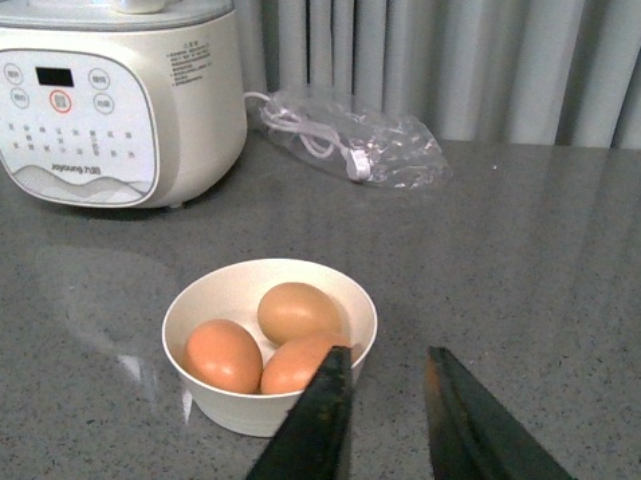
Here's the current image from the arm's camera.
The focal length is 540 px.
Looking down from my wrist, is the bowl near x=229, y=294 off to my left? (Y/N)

Y.

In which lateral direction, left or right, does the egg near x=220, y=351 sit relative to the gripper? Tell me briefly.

Should be left.

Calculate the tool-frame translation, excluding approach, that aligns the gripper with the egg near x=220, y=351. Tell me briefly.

Go 6.9 cm left and 12.5 cm down.

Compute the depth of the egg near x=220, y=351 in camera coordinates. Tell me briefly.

Around 28.6 cm.

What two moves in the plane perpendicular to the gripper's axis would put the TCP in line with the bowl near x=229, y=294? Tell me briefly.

Shift 7.6 cm left and 13.2 cm down.

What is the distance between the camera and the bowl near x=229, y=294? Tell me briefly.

Roughly 34.4 cm from the viewpoint.

